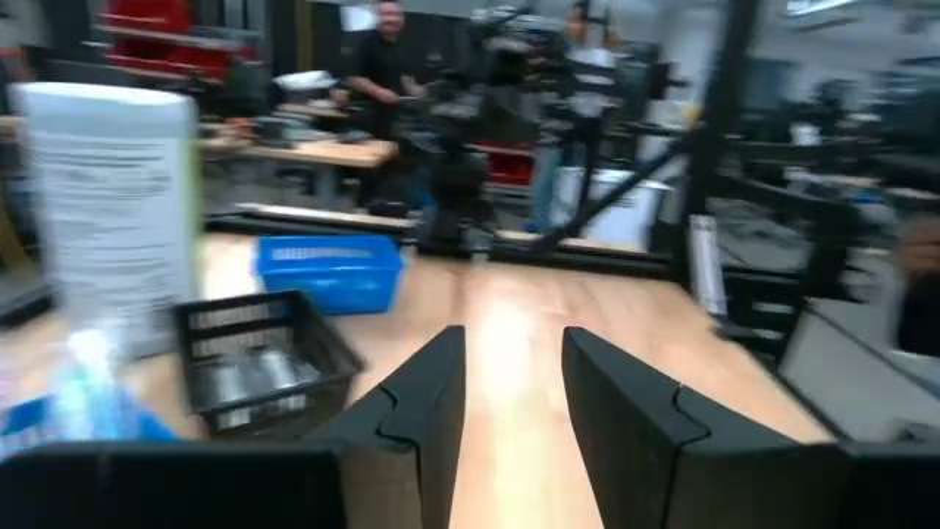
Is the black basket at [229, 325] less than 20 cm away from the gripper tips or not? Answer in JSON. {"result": false}
